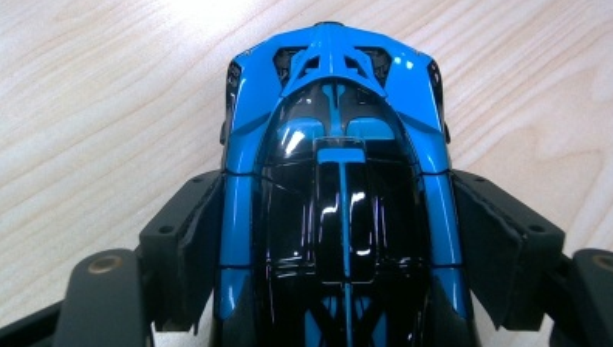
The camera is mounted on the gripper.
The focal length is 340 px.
Depth to the spot at (34, 274), please. Tell me briefly.

Somewhere near 10.5 cm.

Is the camera closer to the spot at (172, 287) than to the spot at (386, 118)? Yes or no?

Yes.

Hey, which is nearer the camera, the spot at (330, 213) or the spot at (571, 37)? Tell me briefly.

The spot at (330, 213) is the nearer one.

With the spot at (389, 214) as zero, what's the depth of the spot at (167, 22)? Tell me briefly.

About 6.3 cm further away.

How far apart, point to point, are the spot at (34, 274) and the spot at (386, 118)? Tell me briefly.

It comes to 11.8 cm.

Compute the norm of the vector from the spot at (389, 214) to the spot at (330, 213). Tell me briefly.

Around 1.4 cm.

